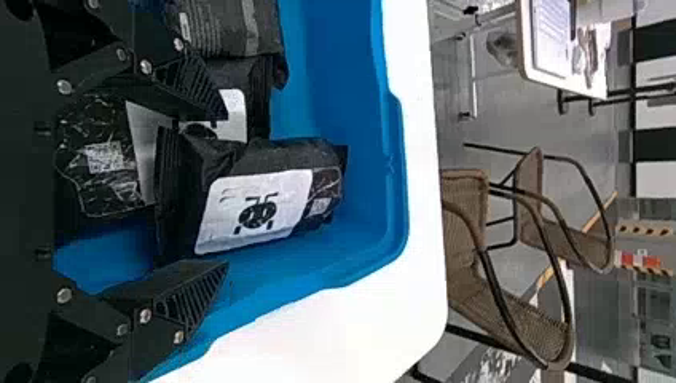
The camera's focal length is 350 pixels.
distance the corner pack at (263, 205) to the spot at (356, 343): 22cm
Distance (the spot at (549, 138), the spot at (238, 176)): 401cm
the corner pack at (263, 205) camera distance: 20cm
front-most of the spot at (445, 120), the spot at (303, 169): The spot at (303, 169)
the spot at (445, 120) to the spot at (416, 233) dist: 170cm
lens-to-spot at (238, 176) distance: 18cm
